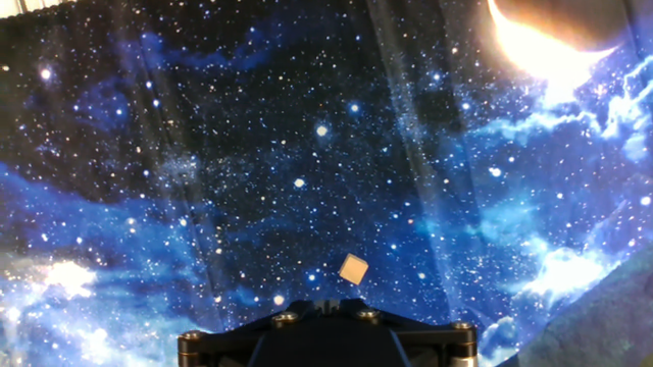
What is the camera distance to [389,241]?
43.2 cm

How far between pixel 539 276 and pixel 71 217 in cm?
44.0

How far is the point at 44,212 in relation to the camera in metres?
0.432

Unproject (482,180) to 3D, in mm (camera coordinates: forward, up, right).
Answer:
(430, 8, 141)

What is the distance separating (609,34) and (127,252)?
1.604ft

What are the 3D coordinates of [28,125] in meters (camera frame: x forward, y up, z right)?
(0.429, 0.060, -0.281)

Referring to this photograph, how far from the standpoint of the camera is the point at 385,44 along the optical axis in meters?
0.424

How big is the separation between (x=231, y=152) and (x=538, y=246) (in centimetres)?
30.0

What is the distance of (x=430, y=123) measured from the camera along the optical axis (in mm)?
427

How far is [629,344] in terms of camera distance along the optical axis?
0.434 metres

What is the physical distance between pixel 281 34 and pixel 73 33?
0.191 metres

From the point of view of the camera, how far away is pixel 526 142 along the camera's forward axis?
428 millimetres

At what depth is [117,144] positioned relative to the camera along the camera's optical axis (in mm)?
432

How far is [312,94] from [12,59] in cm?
28.0

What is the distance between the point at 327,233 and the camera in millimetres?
432

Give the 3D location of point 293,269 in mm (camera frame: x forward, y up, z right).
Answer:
(434, -75, -35)

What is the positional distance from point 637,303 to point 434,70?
0.289m

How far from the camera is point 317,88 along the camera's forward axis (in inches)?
16.79
